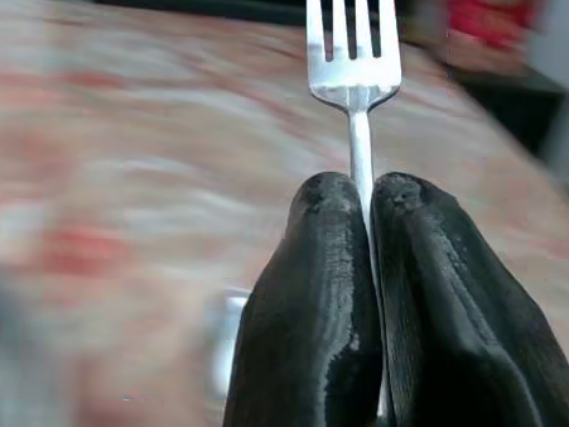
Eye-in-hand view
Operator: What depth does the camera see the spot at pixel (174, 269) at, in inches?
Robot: 10.2 inches
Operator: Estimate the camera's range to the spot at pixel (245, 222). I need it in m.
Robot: 0.305 metres
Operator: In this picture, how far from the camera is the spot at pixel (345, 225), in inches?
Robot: 3.0 inches
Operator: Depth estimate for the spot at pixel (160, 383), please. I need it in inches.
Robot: 7.9 inches
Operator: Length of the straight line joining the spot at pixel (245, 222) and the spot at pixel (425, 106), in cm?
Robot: 32.2 centimetres
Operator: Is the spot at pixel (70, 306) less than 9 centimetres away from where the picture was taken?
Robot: no
